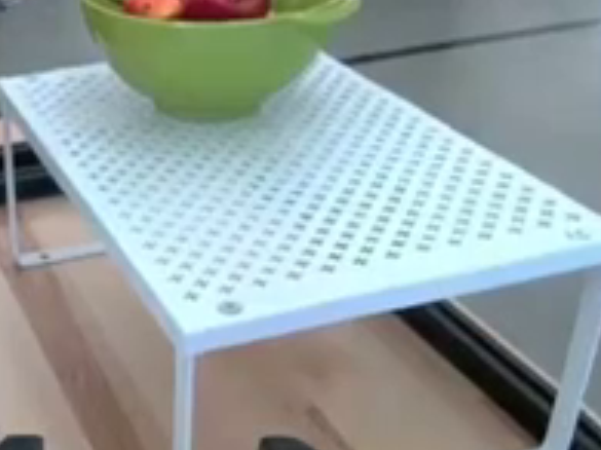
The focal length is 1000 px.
(1) Which lies at a shorter distance from the camera: point 87,217 or point 593,171?
A) point 593,171
B) point 87,217
Solution: B) point 87,217
(2) What's the camera depth reading for point 510,20?
A) 774.2 cm
B) 441.9 cm
Solution: B) 441.9 cm
(3) Measure how far point 510,20 and point 26,383 are from each other.
A) 406.8 cm
B) 204.5 cm
C) 809.2 cm
D) 1609.9 cm
Solution: A) 406.8 cm
(4) Quick one: point 26,383 or point 183,328, which is farther out from the camera?
A) point 183,328
B) point 26,383
Solution: B) point 26,383
(5) Point 580,4 — depth?
A) 461.1 cm
B) 279.4 cm
Solution: A) 461.1 cm
(6) Depth of point 402,269 from the viewer?
A) 298.7 cm
B) 85.4 cm
C) 45.7 cm
D) 159.7 cm
Solution: C) 45.7 cm
